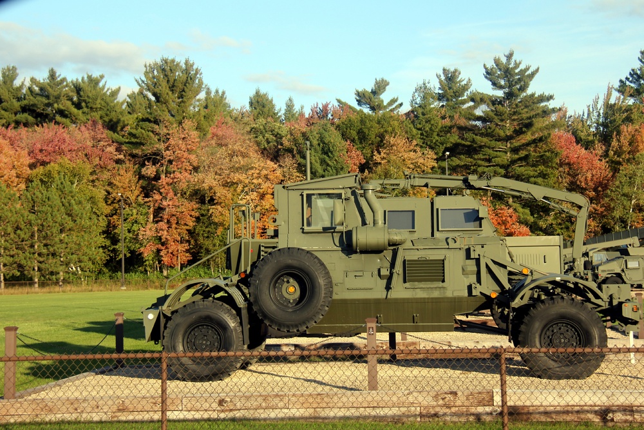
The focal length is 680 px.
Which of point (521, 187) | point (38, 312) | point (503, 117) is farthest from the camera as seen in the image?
point (503, 117)

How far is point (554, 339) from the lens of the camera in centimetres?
1118

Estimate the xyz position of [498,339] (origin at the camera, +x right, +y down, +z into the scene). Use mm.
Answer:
(4044, 2854, 15531)

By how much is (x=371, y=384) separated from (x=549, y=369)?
10.2 feet

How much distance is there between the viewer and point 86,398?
879 cm

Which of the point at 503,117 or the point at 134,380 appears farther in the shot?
the point at 503,117

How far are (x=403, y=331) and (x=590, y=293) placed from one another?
3.31 m

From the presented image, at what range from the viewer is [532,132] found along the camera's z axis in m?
62.1

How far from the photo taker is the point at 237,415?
338 inches

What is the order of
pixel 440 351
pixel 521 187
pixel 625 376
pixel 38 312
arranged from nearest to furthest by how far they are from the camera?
pixel 440 351
pixel 625 376
pixel 521 187
pixel 38 312

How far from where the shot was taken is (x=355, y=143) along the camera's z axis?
7112 centimetres

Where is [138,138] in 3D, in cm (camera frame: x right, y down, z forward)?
(-1701, -705, 6278)

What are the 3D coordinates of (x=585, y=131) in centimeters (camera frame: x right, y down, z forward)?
(2856, -900, 7325)

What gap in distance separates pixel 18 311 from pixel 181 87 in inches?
1519

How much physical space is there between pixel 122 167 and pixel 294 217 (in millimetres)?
54836

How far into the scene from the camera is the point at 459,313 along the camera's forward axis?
1244 cm

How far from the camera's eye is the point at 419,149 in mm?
66625

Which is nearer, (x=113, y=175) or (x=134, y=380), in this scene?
(x=134, y=380)

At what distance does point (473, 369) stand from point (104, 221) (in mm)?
55959

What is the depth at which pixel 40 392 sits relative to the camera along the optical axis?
33.7 feet

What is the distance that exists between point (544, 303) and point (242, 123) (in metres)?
70.1

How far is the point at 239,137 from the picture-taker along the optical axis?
68.2m
